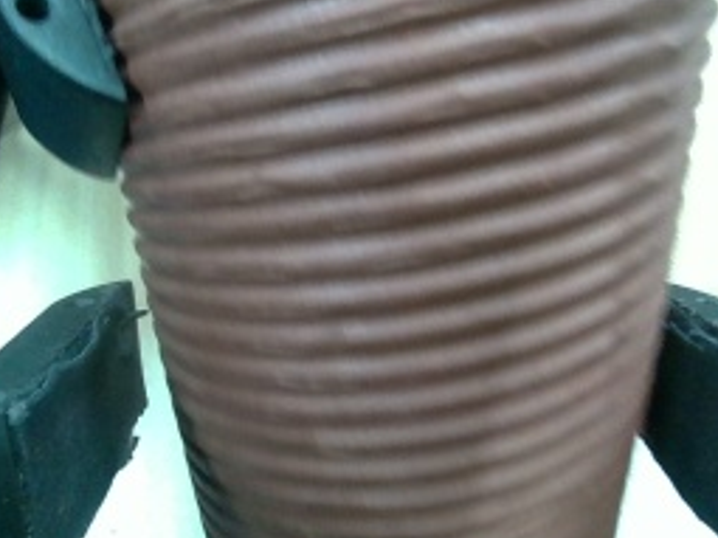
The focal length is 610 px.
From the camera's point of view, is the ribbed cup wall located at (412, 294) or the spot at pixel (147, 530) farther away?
spot at pixel (147, 530)
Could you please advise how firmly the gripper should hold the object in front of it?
Gently but securely, without crushing it.
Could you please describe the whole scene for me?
A brown, ribbed object that narrows toward the bottom fills most of the view. Dark gripper parts show at the left and right edges, and the background is pale and bright. The picture is slightly blurry.
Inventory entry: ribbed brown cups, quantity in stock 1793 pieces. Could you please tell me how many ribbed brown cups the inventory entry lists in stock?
The inventory entry lists 1793 pieces in stock.
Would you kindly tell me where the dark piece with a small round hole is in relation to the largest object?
It is next to the largest object, at its upper left.
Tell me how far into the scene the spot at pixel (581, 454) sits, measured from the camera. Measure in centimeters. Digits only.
6.2
